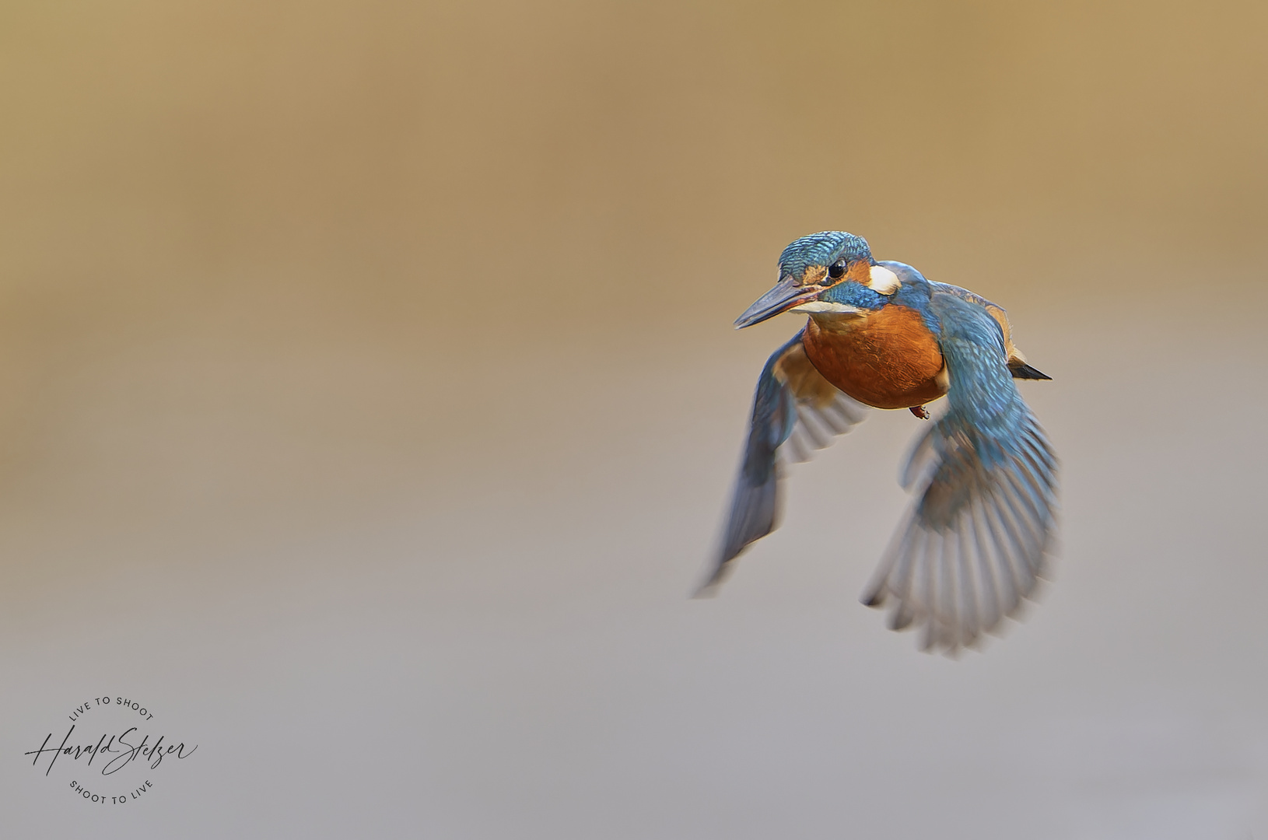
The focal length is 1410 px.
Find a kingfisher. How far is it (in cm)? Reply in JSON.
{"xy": [945, 467], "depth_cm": 39.5}
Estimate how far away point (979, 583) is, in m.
0.384
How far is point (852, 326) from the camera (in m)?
0.371
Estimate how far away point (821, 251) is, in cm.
35.7
